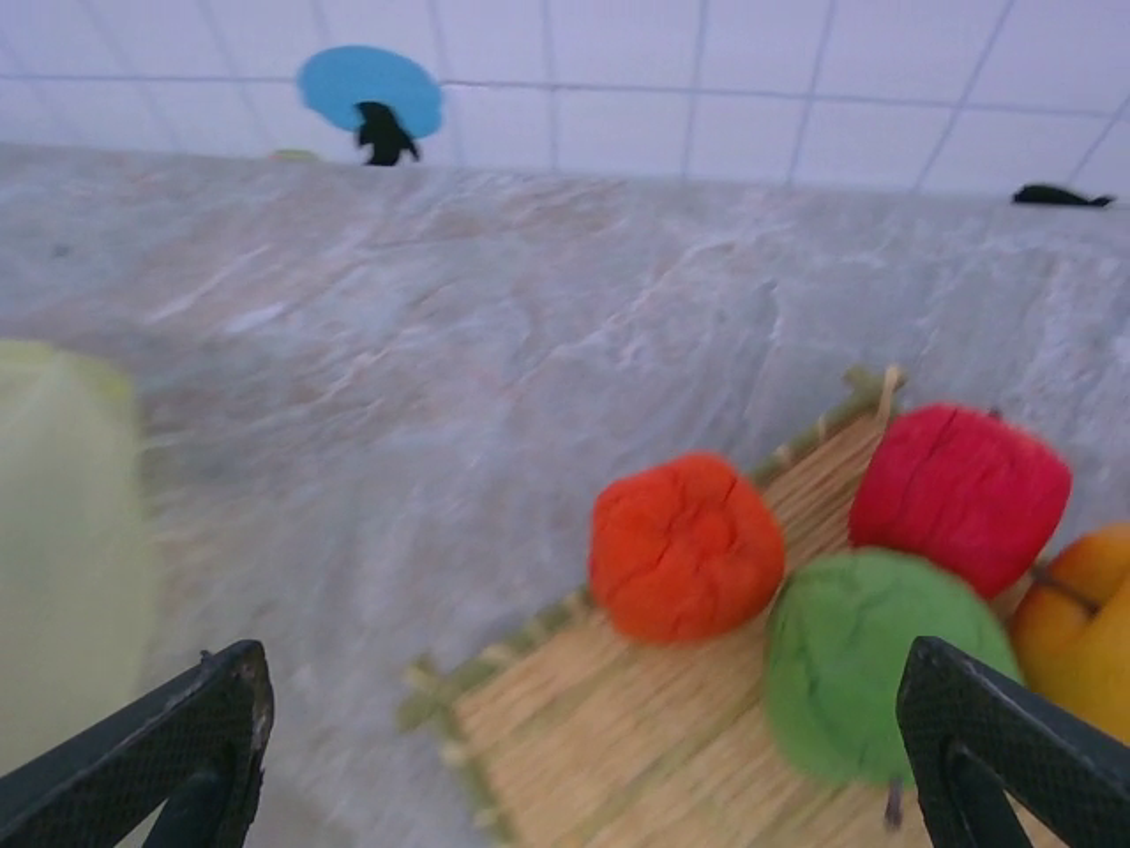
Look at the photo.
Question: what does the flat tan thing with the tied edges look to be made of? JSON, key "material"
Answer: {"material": "straw or similar plant fibre"}

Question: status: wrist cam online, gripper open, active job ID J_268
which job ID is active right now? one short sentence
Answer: The active job ID is J_268.

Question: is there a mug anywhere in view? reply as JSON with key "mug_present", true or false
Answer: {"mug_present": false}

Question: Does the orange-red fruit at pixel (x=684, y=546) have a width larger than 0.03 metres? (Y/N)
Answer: Y.

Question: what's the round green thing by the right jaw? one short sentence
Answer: It looks like an artificial green fruit, similar to an apple.

